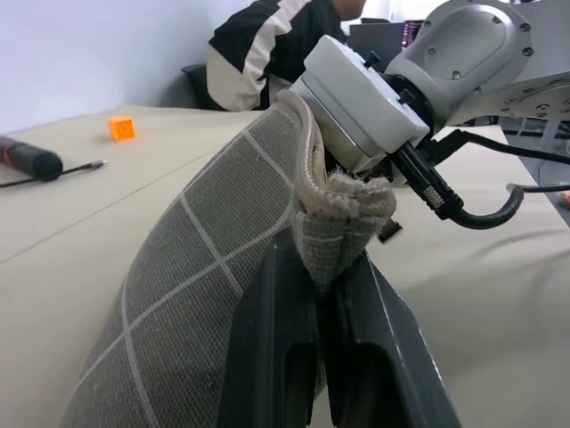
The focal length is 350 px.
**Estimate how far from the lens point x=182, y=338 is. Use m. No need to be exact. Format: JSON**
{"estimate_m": 0.10}

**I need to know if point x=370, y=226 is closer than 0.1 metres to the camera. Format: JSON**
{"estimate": true}

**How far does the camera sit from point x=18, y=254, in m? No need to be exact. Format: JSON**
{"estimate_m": 0.26}

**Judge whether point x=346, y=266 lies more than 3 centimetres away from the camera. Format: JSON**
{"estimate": true}

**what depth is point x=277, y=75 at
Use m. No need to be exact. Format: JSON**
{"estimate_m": 0.90}

